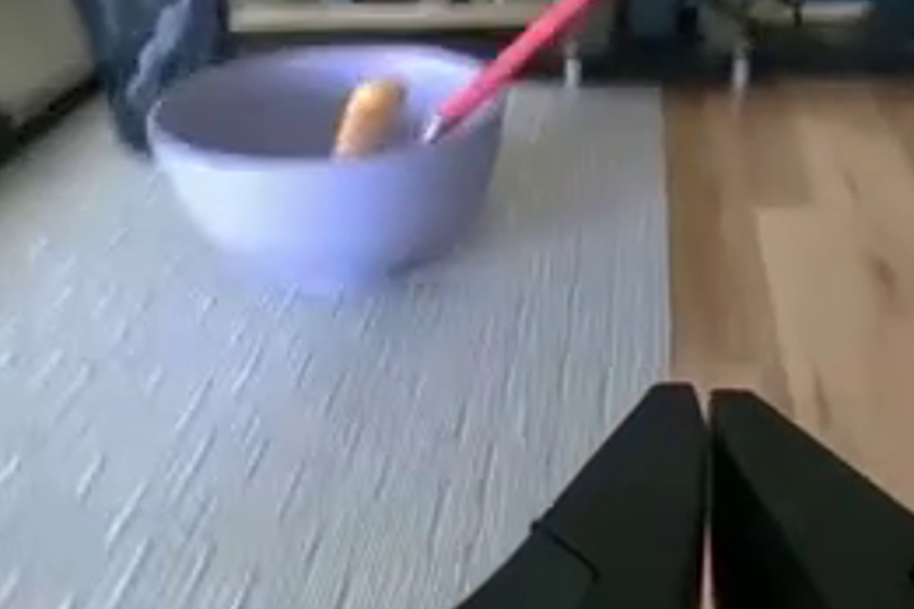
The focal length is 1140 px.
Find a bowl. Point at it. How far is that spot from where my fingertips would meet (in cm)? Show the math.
Where the fingertips would meet: at (722, 450), depth ≈ 11.0 cm
Bowl: at (323, 169), depth ≈ 43.0 cm
Forward = object depth - fingertip depth = 43.0 - 11.0 = 32.0 cm
Right of the fingertips ≈ -12.1 cm
Down from the fingertips ≈ -5.0 cm
Total distance = √(forward² + right² + down²) = √(32.0² + (-12.1)² + (-5.0)²) = 34.6 cm
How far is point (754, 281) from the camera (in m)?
0.500
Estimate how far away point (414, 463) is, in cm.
38.9
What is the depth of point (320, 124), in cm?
55.8
